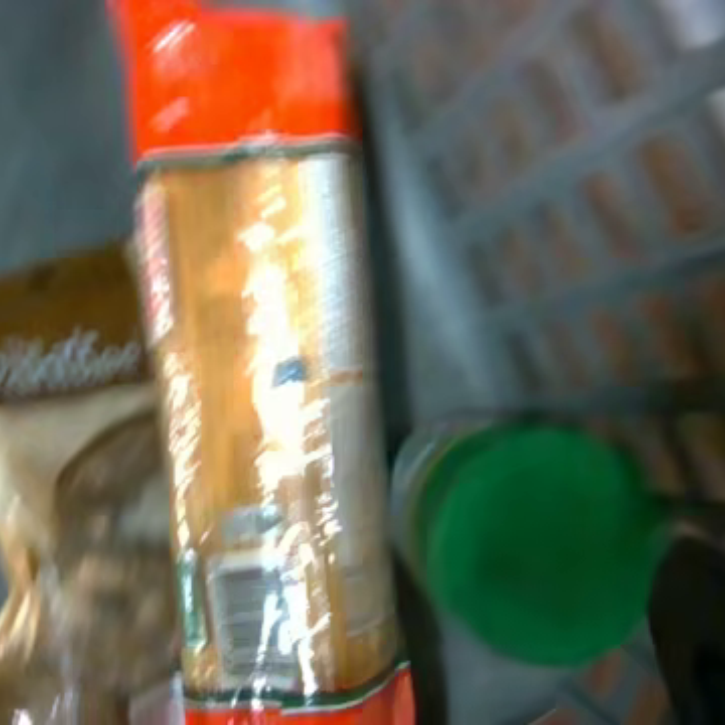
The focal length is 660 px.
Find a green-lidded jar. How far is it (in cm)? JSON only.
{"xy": [528, 516], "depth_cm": 16.6}
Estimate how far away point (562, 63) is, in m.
0.172
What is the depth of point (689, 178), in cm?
15.1
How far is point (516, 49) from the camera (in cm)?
18.6
